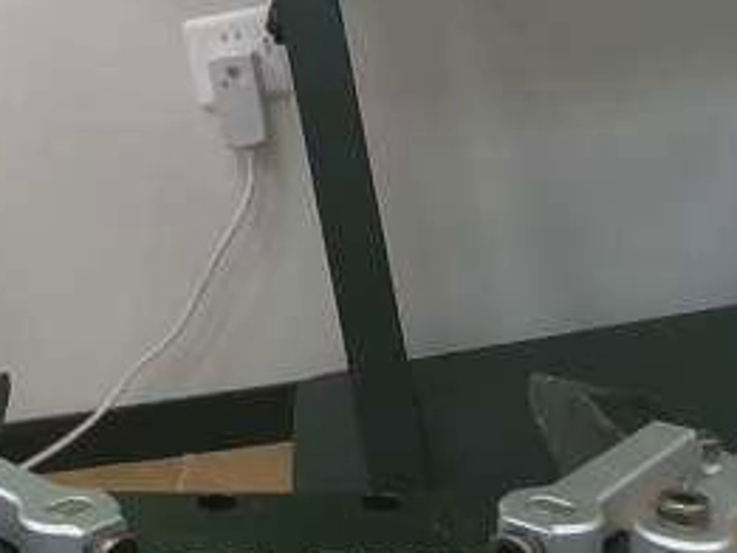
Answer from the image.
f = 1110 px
Q1. Would the point at (597, 119) be farther from the viewpoint than the point at (365, 444)? Answer yes or no.
A1. Yes.

Q2. Please report the distance between the lens and the point at (633, 134). Use a full sentence.
A2. The distance from the camera to the point at (633, 134) comes out to 103.4 cm.

Q3. Could you estimate how far the point at (410, 314) is from the camera? Use a full sentence.
A3. The distance from the camera to the point at (410, 314) comes out to 108.9 cm.

Q4. Give me the depth of the point at (238, 150). Use a full sentence.
A4. The estimated depth of the point at (238, 150) from the camera is 103.5 cm.

